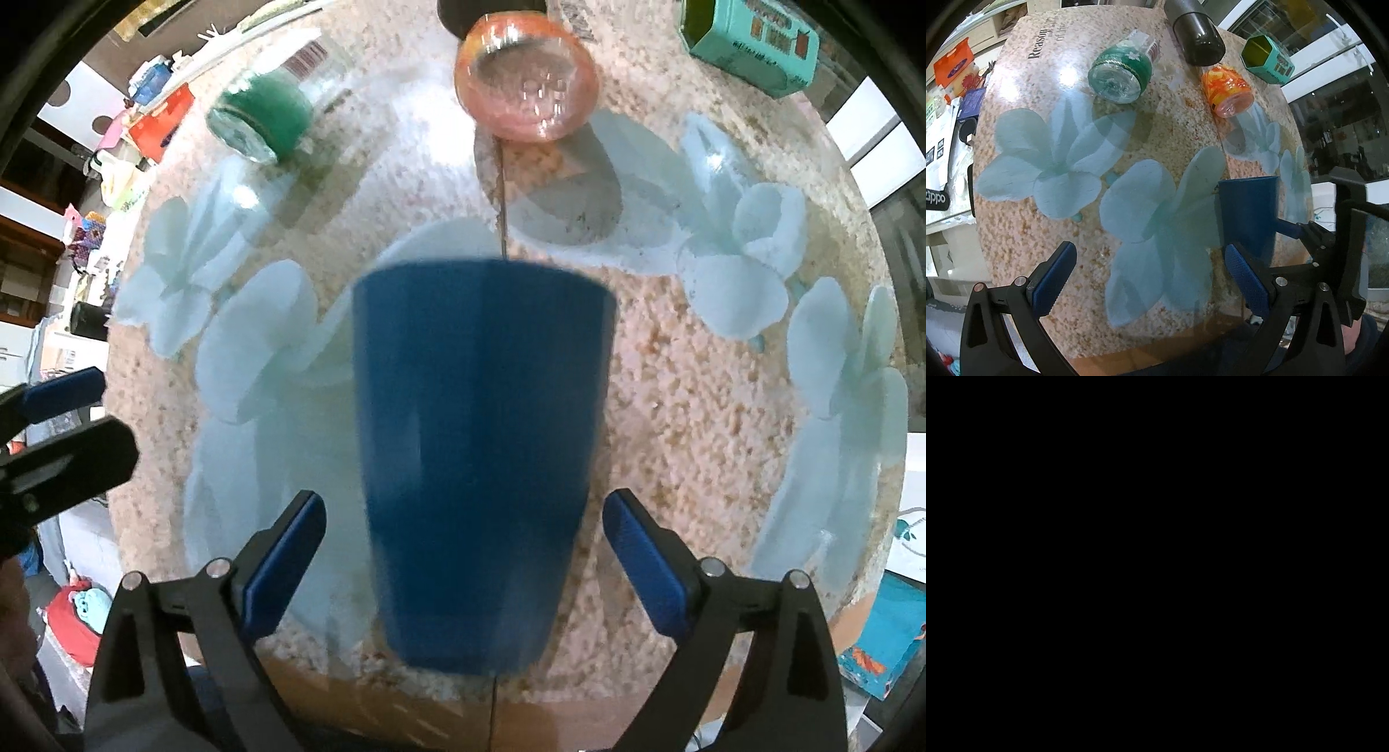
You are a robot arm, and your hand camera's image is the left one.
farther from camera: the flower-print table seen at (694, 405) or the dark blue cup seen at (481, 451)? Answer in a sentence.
Depth comparison of the flower-print table seen at (694, 405) and the dark blue cup seen at (481, 451): the farther is the flower-print table.
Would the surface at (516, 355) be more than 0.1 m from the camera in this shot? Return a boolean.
False
